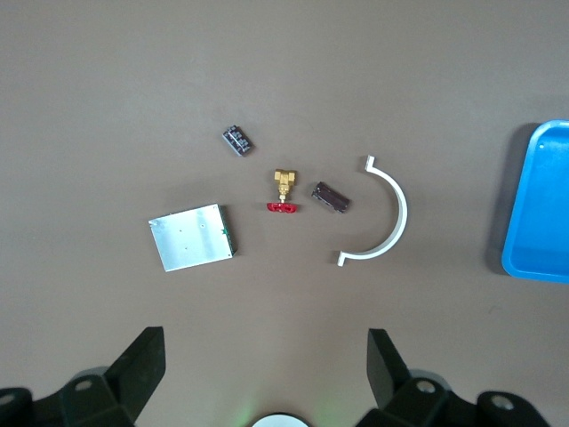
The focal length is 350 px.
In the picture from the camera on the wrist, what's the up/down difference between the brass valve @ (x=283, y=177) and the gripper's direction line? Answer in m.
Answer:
Move 0.09 metres up.
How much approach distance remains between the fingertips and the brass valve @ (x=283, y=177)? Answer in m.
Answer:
Roughly 0.43 metres ahead of the tips.
